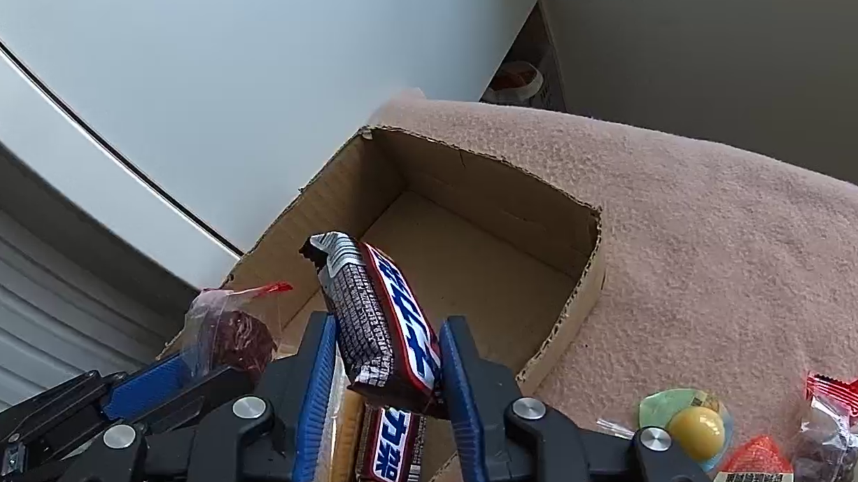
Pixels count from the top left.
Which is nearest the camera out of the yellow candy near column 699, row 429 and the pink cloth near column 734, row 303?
yellow candy

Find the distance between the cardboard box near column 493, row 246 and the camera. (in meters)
0.248

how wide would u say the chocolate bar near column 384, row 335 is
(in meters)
0.025

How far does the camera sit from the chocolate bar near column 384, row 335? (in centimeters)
10.7

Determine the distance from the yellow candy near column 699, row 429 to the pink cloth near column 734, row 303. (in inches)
2.8

